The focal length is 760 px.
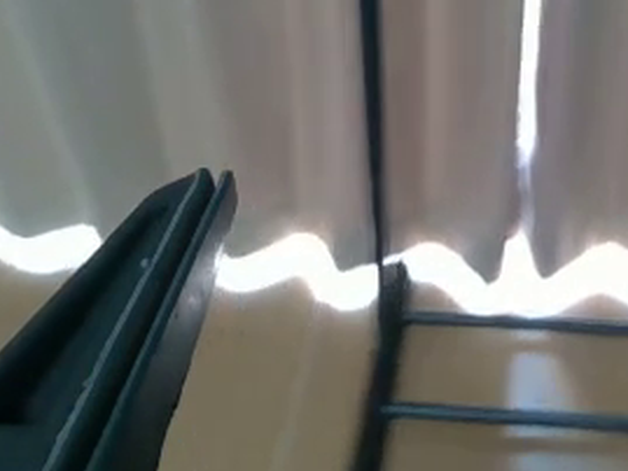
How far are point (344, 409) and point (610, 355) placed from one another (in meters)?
0.36

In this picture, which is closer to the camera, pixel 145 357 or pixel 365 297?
pixel 145 357

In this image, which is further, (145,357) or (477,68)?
(477,68)

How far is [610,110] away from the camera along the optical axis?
92.0 cm

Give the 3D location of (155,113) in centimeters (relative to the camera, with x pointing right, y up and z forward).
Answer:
(-21.1, 16.9, 109.8)

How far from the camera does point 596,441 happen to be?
880 millimetres

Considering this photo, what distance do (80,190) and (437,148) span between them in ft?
1.71

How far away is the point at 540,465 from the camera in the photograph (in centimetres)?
87.3

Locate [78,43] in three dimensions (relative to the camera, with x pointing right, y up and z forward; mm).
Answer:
(-291, 245, 1032)

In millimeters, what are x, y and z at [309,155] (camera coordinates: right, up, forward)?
(-4, 113, 1077)

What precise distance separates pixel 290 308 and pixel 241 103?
302mm

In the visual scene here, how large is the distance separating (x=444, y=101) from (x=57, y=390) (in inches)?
35.55

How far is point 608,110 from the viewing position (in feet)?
3.02

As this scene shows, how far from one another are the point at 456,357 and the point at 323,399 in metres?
0.18

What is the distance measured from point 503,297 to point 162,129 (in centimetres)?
53.3

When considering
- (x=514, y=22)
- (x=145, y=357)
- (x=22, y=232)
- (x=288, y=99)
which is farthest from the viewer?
(x=22, y=232)

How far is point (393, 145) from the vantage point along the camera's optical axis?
1042 millimetres

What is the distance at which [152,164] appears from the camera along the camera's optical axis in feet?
3.79

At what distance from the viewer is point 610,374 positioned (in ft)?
3.14

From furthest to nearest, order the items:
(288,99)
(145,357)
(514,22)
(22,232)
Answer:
(22,232)
(288,99)
(514,22)
(145,357)

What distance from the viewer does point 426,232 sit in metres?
1.14

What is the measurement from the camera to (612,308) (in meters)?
1.04

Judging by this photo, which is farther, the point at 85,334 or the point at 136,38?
the point at 136,38
